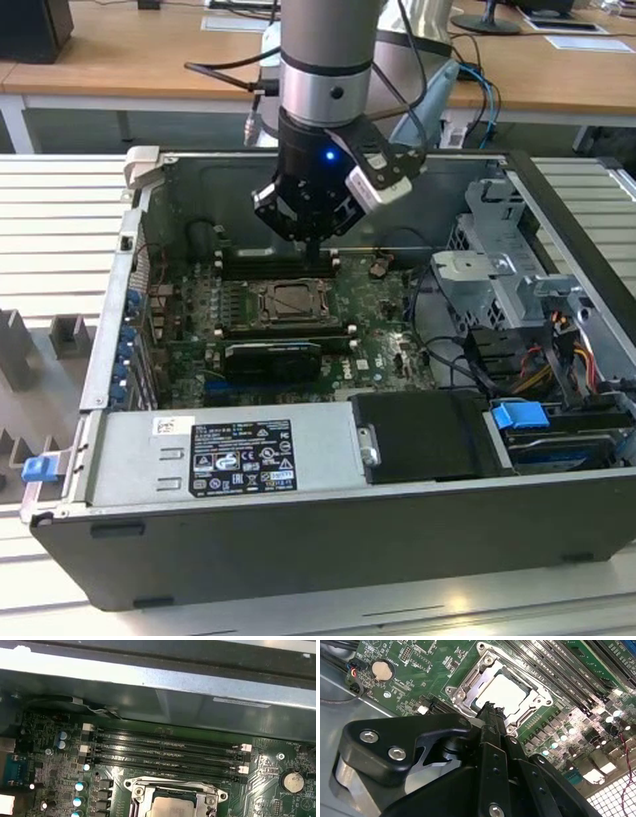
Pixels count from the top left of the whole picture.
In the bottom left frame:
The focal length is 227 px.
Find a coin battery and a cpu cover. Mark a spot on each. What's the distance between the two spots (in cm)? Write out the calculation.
Coin battery: at (292, 781), depth: about 21.8 cm
Cpu cover: at (177, 791), depth: about 21.9 cm
Offset across the image: about 11.2 cm
Depth offset = 21.9 - 21.8 = 0.1 cm
Straight-line distance = sqrt(offset across the image^2 + depth offset^2) = sqrt(11.2^2 + 0.1^2) = 11.2 cm
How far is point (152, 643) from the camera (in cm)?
7.3
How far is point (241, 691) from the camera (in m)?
0.075
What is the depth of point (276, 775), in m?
0.224
